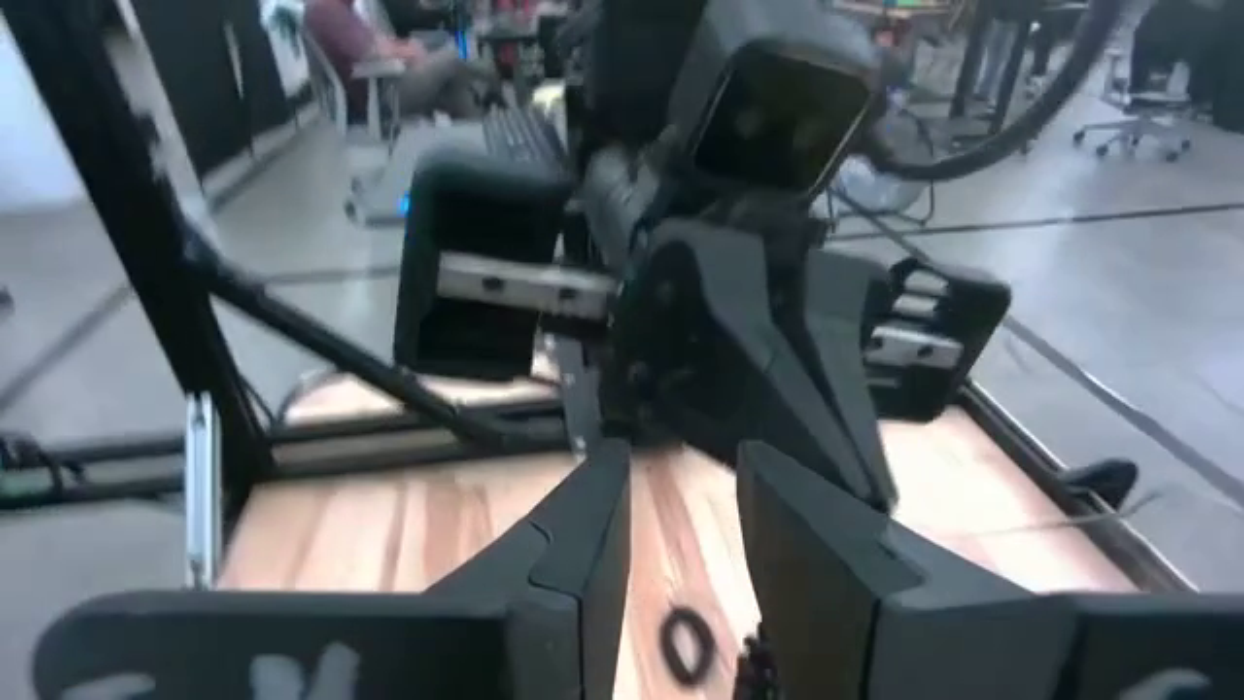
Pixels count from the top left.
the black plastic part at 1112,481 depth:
54.8 cm
